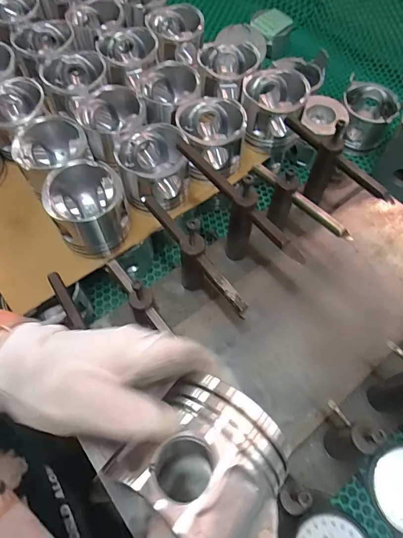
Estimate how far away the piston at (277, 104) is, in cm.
49.3
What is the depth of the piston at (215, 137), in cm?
46.3
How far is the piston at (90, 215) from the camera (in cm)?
42.1
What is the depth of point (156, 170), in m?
0.408
